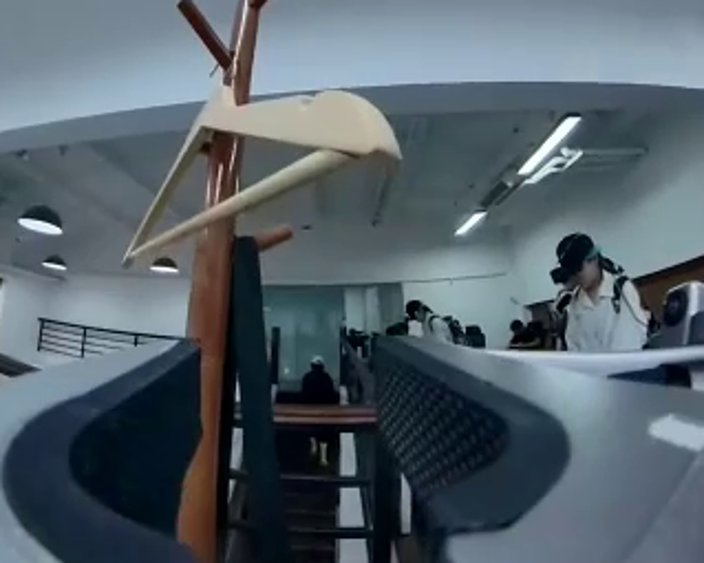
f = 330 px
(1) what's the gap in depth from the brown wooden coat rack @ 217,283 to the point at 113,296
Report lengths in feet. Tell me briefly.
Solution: Looks like 17 ft.
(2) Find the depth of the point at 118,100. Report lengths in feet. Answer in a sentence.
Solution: Its depth is about 4 ft.
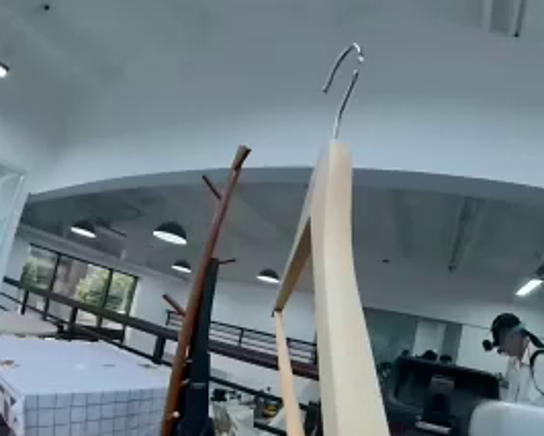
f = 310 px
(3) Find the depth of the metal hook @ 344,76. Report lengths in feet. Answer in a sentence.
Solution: Its depth is about 7 ft.
